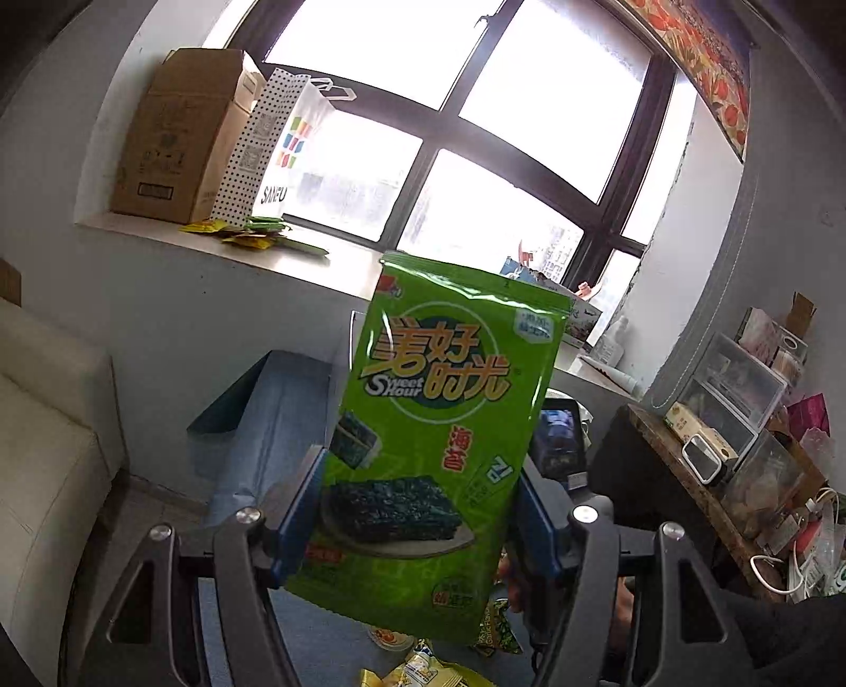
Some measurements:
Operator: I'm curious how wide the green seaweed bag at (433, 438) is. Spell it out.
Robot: Sixty-seven millimetres
